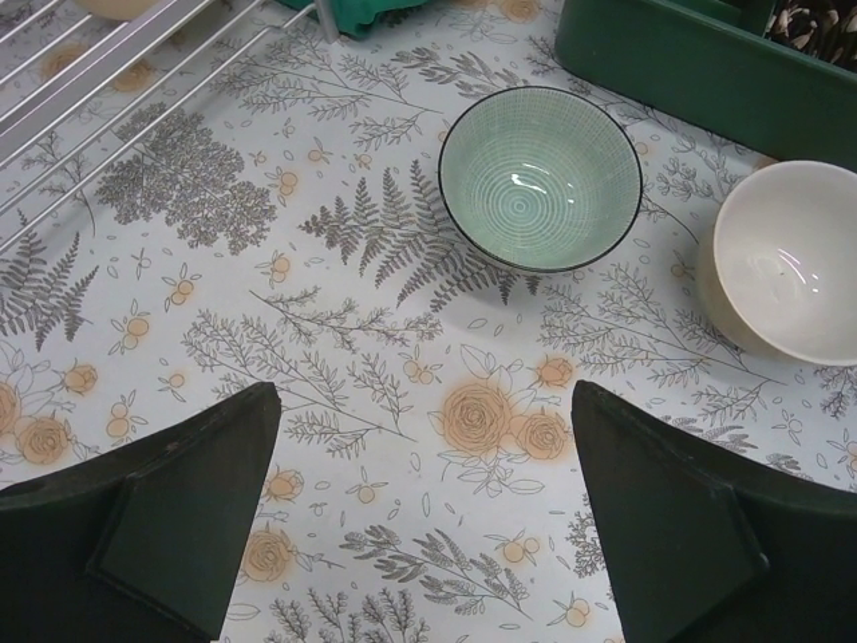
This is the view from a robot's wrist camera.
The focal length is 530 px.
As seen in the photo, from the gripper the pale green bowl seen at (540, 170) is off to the right.
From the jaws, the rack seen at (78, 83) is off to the left as seen in the photo.
